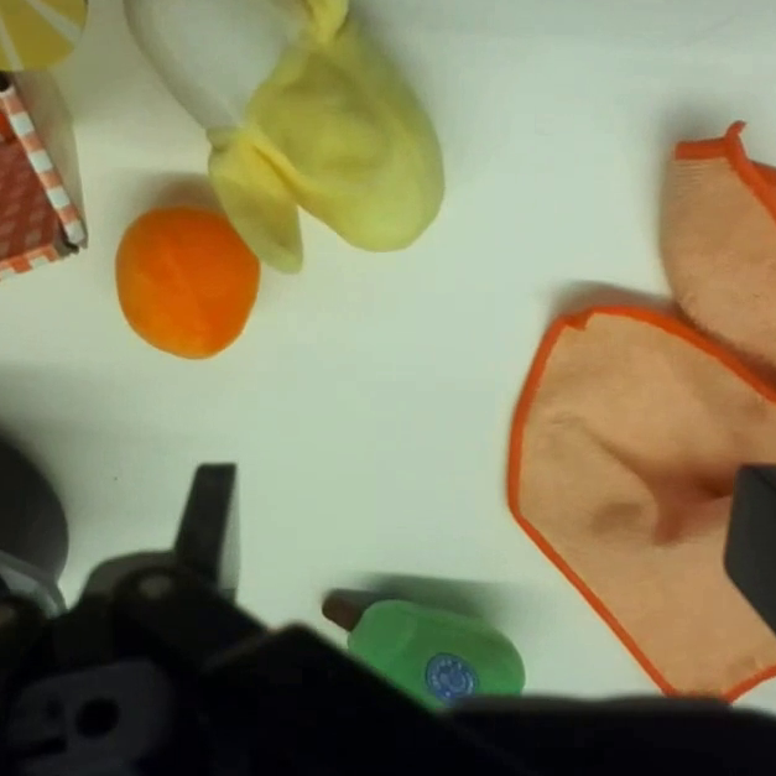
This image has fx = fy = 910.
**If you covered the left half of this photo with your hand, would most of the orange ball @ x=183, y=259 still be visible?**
No

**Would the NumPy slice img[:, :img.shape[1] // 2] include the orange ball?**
Yes

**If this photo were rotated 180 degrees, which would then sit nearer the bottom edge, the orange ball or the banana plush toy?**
The banana plush toy

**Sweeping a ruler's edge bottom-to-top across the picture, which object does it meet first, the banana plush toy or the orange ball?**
The orange ball

